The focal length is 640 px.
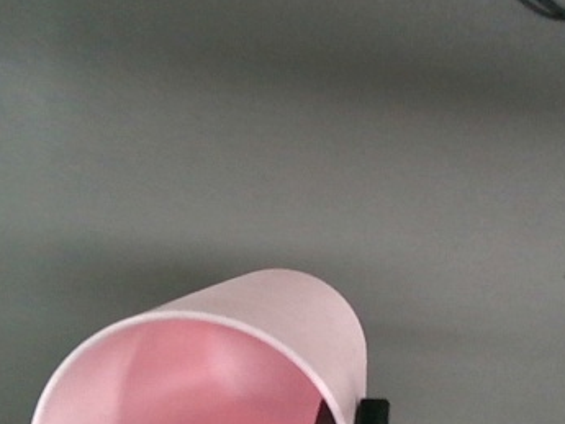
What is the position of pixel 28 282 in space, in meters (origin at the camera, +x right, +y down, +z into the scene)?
(-0.161, 0.046, 0.436)

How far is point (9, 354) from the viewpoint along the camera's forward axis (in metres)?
0.442

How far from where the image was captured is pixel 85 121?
422mm

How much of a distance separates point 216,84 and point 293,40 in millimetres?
56

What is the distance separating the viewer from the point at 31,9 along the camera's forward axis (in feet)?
1.381

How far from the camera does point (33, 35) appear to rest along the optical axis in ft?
1.385

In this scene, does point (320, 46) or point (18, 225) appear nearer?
point (320, 46)

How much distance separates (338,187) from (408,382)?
0.136 meters

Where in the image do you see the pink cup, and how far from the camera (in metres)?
[207,393], 0.209 metres

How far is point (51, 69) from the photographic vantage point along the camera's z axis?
42.2 cm

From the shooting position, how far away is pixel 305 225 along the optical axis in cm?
40.8

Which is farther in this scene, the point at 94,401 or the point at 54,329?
the point at 54,329

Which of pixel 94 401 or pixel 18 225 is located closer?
pixel 94 401

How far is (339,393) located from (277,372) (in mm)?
82

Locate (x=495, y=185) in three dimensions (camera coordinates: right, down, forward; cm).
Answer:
(13.5, -1.7, 39.0)

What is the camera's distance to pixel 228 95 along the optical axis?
0.409 meters

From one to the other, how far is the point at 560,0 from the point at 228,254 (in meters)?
0.264

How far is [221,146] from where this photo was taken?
412mm
